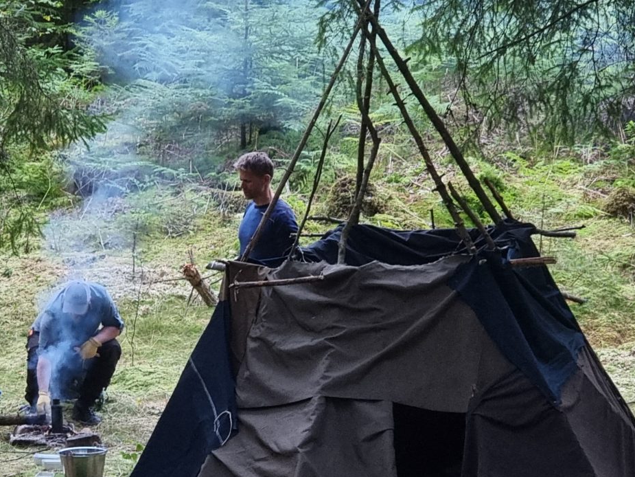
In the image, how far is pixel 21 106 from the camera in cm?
636

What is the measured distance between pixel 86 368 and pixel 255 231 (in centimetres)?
382

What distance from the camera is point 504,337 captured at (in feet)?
17.6

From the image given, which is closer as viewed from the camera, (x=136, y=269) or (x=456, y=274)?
(x=456, y=274)

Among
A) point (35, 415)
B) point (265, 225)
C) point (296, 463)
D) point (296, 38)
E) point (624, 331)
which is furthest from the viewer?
point (296, 38)

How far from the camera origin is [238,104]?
1404 centimetres

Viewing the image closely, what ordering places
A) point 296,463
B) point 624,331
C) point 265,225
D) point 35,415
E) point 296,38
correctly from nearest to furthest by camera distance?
point 296,463 → point 265,225 → point 35,415 → point 624,331 → point 296,38

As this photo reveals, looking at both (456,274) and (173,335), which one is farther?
(173,335)

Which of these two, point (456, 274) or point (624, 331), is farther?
point (624, 331)

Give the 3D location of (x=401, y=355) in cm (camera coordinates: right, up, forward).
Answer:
(43, -59, 544)

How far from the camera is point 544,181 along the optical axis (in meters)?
14.2

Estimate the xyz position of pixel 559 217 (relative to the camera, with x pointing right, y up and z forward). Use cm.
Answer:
(303, 26, 1371)

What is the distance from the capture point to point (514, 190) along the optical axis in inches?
539

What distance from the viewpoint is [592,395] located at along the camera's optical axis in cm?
569

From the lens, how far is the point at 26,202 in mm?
14871

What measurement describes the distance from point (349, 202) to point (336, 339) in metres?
7.41

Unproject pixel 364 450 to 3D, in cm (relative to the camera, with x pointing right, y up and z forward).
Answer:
(23, -105, 526)

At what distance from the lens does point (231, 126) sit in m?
14.7

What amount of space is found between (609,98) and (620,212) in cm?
760

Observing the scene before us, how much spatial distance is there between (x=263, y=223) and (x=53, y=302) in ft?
14.0

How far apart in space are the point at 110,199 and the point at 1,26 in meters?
8.84

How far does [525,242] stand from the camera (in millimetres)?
5900

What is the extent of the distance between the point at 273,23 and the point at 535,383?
9.39 m
